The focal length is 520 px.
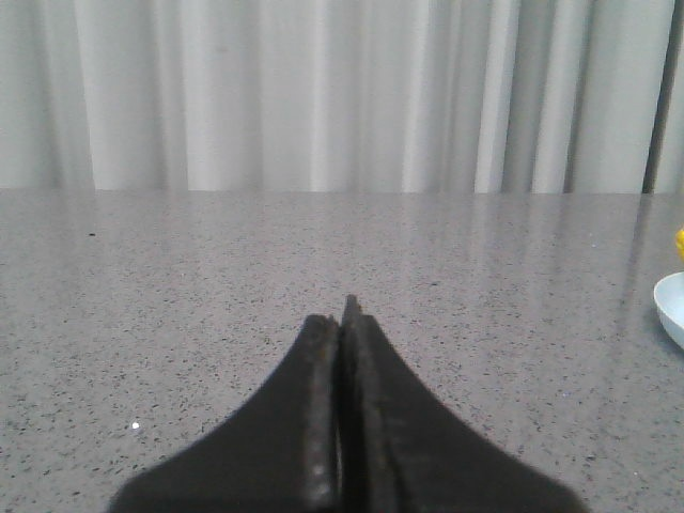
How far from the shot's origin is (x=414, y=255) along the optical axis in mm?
495

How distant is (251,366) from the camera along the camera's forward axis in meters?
0.310

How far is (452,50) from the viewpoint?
0.710 meters

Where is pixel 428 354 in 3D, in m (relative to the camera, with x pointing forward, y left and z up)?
(0.324, -0.053, -0.075)

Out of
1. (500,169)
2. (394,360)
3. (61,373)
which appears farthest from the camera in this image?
(500,169)

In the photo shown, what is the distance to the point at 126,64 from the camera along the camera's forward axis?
0.700 meters

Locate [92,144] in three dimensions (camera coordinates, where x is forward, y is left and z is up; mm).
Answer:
(720, 341, 120)

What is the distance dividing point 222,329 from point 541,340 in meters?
0.210

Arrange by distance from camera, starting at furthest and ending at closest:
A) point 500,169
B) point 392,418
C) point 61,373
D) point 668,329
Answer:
point 500,169 > point 668,329 > point 61,373 > point 392,418

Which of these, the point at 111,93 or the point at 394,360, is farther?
the point at 111,93

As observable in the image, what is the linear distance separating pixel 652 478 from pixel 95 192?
71.3 centimetres

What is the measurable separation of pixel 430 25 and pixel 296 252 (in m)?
0.375

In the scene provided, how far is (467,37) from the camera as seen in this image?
0.707 meters

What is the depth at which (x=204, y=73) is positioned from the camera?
693 millimetres

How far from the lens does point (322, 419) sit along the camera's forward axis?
0.246ft

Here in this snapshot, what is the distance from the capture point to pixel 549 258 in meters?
0.496

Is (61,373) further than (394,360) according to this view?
Yes

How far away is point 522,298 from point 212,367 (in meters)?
0.237

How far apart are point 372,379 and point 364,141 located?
0.678m

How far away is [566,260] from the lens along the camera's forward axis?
49.0 centimetres

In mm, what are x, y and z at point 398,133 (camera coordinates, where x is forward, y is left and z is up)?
(739, -78, 141)

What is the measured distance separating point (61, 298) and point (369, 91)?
47.9cm

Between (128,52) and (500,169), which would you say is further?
(500,169)
